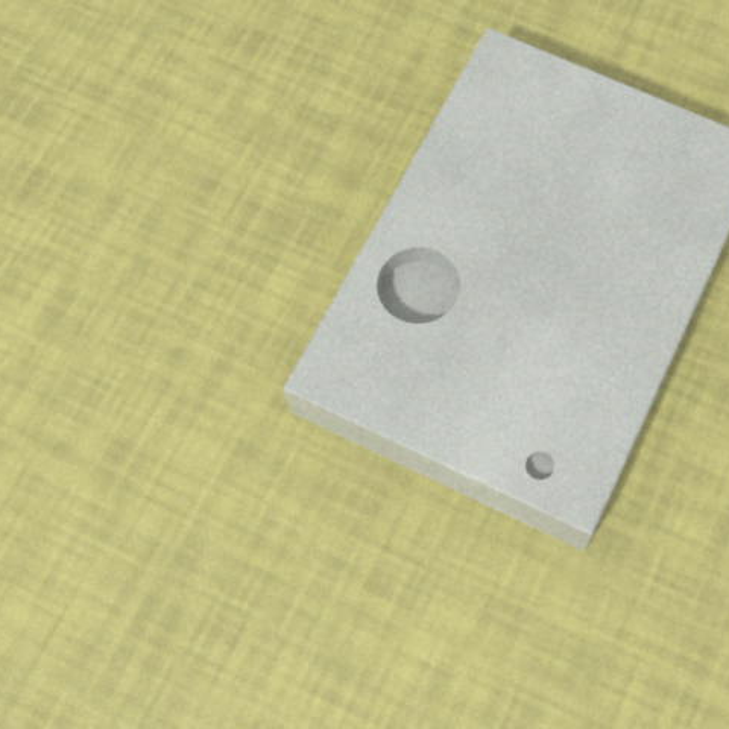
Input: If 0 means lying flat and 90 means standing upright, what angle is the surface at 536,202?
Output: 0°.
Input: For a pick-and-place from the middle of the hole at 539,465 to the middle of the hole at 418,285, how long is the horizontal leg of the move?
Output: 46 millimetres.
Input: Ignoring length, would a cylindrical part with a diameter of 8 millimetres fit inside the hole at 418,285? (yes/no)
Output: Yes.
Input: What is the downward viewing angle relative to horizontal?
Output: 70°.
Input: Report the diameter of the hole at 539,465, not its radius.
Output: 6 millimetres.
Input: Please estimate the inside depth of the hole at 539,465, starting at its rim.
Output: 4 millimetres.
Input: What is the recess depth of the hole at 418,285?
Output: 7 millimetres.
